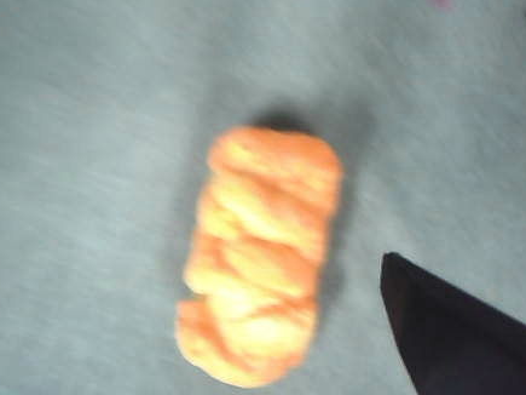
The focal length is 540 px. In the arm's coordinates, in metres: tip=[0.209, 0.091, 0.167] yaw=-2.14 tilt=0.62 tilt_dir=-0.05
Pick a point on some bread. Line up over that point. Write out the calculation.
Bread: at (261, 252)
Spot straight below the gripper: (269, 253)
Error right in the image ≈ -0.003 m
Error up in the image ≈ 0.001 m
Image right, in the arm's axes = (cos(yaw), sin(yaw)) = (cos(-2.14), sin(-2.14)) = (-0.539, -0.842)
Image up, in the arm's axes = (-sin(yaw), cos(yaw)) = (0.842, -0.539)
Move = error right × image right + error up × image up = -0.003 × (-0.539, -0.842) + 0.001 × (0.842, -0.539) = (0.002, 0.002) m
Target = tip + move = (0.209, 0.091) + (0.002, 0.002) = (0.211, 0.093) m
Distance to move = √(0.002² + 0.002²) = 0.003 m
Lined up before moving (within 0.02 m)? 0.003 < 0.02, so yes
